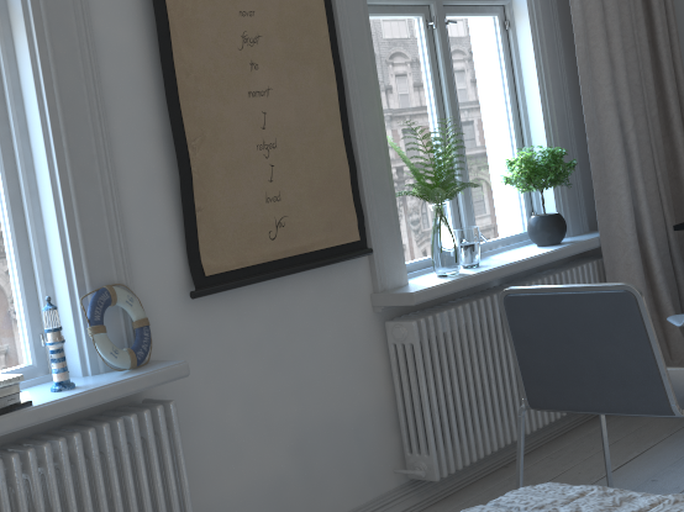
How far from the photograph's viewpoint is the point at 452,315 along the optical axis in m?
3.79

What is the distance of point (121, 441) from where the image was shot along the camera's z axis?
2.74 metres

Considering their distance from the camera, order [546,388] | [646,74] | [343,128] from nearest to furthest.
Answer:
1. [546,388]
2. [343,128]
3. [646,74]

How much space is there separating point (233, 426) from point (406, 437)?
76cm

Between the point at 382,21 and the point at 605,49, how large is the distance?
1016mm

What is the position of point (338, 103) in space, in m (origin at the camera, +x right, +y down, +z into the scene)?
(-0.01, -0.50, 3.57)

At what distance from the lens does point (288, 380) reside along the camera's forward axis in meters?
3.39

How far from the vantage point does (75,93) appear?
2.84m

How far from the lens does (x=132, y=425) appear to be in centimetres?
277

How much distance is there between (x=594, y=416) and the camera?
4617mm

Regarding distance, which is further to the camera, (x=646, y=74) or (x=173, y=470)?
(x=646, y=74)

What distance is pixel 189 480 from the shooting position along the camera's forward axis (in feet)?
10.1

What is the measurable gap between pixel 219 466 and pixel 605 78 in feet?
7.68

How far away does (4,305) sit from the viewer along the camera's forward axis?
111 inches

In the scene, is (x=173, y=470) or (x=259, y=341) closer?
(x=173, y=470)

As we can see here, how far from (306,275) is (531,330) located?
0.79m

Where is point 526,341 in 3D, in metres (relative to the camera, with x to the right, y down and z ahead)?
(0.50, 0.23, 3.03)

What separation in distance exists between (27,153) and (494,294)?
6.04 feet

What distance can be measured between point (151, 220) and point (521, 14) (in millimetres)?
2185

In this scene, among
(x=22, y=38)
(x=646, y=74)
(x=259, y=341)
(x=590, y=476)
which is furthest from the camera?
(x=646, y=74)

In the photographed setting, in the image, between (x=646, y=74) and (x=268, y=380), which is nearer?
(x=268, y=380)

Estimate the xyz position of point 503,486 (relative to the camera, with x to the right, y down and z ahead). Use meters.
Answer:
(0.56, 0.80, 3.87)

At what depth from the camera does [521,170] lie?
14.4 feet
